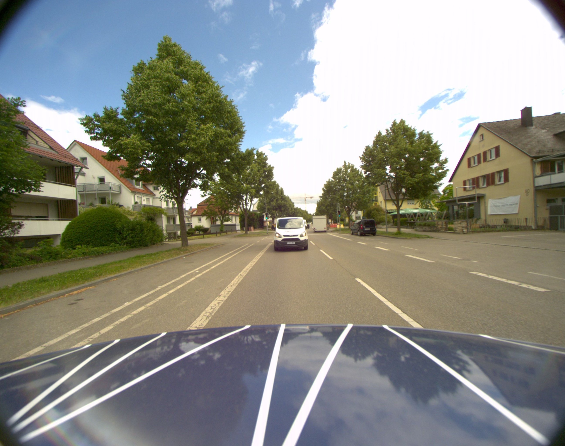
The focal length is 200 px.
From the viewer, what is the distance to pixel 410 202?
45.6 metres

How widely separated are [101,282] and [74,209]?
1583 centimetres

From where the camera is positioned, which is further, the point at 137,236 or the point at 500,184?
the point at 500,184

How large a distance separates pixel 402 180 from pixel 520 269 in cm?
1118

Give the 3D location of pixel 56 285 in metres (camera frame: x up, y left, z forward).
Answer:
(-1.72, 6.45, 5.63)

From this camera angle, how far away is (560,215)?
14.3 metres

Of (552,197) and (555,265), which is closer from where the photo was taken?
(555,265)

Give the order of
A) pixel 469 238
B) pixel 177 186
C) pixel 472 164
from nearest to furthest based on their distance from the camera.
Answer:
1. pixel 177 186
2. pixel 469 238
3. pixel 472 164

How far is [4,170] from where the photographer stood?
19.3 feet

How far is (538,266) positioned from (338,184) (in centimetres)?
2771

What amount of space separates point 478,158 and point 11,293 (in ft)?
117

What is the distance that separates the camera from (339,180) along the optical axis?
3353cm

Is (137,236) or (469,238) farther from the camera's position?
(469,238)

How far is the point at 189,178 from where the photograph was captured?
38.6 ft

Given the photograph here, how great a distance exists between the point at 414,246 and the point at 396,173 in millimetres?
6293

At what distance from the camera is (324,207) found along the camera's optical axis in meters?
54.0

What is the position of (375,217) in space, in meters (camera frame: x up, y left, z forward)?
(1.42, -15.80, 33.93)

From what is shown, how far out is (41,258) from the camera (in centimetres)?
804

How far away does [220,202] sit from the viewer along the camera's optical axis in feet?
102

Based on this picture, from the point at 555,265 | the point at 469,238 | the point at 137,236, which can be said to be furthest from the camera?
the point at 469,238

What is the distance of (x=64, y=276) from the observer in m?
6.52

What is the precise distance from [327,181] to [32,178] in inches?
1350

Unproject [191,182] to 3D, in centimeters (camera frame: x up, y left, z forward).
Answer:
(266, 572, 1235)
